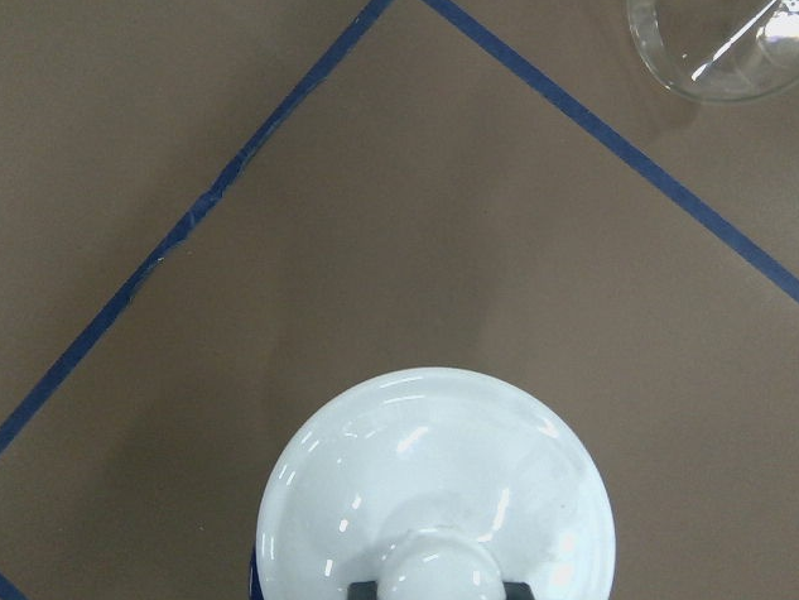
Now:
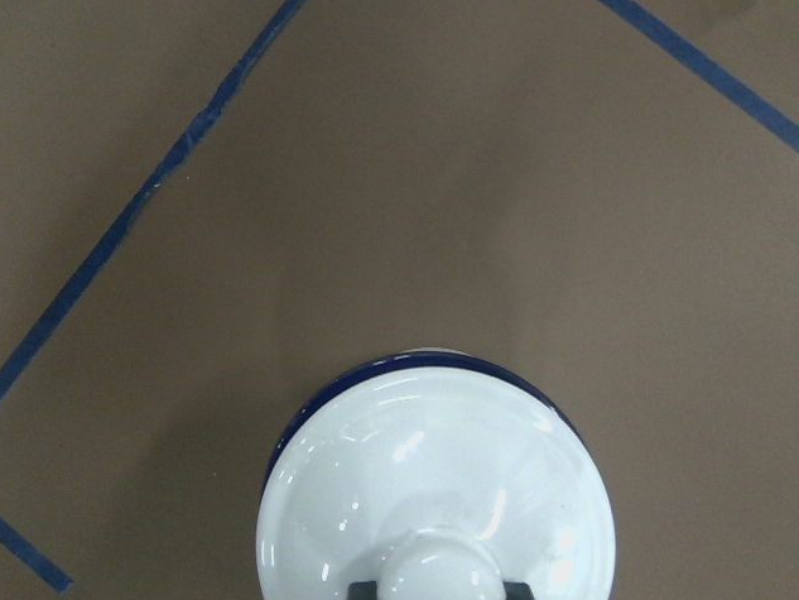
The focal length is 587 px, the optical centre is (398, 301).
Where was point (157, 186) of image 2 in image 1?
[159, 260]
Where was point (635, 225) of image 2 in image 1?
[591, 309]
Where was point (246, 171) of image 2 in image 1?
[243, 248]
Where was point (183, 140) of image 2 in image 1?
[186, 219]
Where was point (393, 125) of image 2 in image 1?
[377, 213]
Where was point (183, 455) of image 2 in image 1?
[173, 510]
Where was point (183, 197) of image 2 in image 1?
[184, 270]
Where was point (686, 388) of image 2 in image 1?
[635, 457]
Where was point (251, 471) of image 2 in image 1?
[236, 527]
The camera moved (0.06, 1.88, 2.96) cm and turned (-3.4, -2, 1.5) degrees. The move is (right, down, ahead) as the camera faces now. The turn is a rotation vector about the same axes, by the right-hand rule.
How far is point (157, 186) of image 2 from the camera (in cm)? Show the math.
In image 1: (159, 260)
Lens distortion: small
With the camera's turn undone = (159, 260) rotated by (3.4, 2, -1.5) degrees = (180, 232)
Parallax in y = 232 − 186 = 46 px
Pixels from centre = 232 − 301 = -69 px
Depth = (focal length × move down − pixels from centre × move ahead) / parallax = (587 × 1.88 − (-69) × 2.96) / 46 = (1103.56 − (-204.24)) / 46 = 1307.8 / 46 = 28.4 cm
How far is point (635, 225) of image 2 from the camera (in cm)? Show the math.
In image 1: (591, 309)
Lens distortion: small
With the camera's turn undone = (591, 309) rotated by (3.4, 2, -1.5) degrees = (614, 269)
Parallax in y = 269 − 225 = 44 px
Pixels from centre = 269 − 301 = -32 px
Depth = (focal length × move down − pixels from centre × move ahead) / parallax = (587 × 1.88 − (-32) × 2.96) / 44 = (1103.56 − (-94.72)) / 44 = 1198.28 / 44 = 27.2 cm
